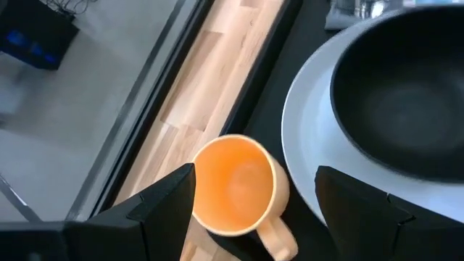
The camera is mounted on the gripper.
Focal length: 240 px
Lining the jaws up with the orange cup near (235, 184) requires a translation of 1 cm to the left and 10 cm down.
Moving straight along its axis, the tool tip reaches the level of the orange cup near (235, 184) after 14 cm.
